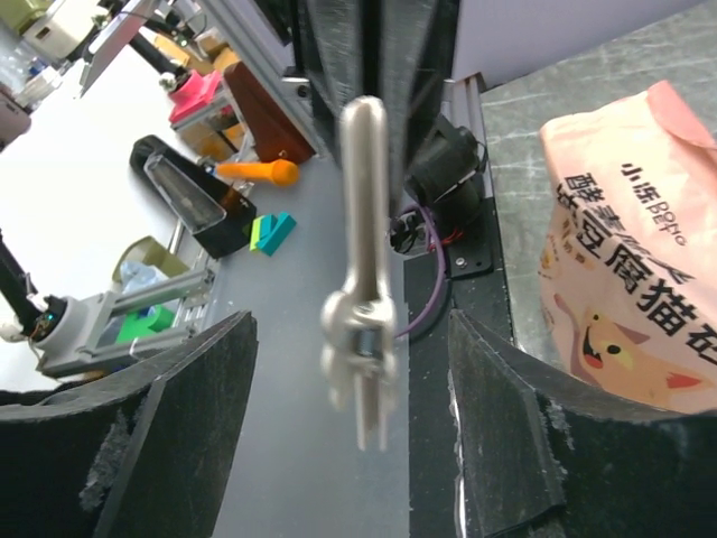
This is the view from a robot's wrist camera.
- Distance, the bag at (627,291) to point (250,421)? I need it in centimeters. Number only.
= 47.5
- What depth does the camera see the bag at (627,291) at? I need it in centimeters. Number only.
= 27.0
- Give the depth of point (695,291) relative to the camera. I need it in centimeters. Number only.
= 23.7
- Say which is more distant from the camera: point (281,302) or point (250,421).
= point (281,302)
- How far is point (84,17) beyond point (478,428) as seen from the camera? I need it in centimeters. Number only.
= 231.7
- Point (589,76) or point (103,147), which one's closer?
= point (589,76)
